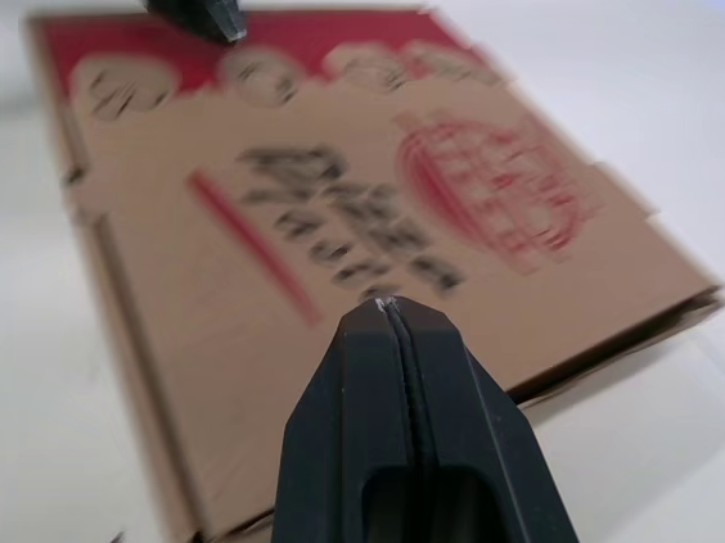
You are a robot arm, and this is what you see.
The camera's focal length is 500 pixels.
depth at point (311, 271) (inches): 5.3
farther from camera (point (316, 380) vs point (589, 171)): point (589, 171)
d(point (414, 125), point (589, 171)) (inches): 3.0
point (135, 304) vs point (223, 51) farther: point (223, 51)
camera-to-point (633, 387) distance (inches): 7.9
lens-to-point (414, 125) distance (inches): 7.6
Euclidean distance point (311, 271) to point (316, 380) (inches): 2.6
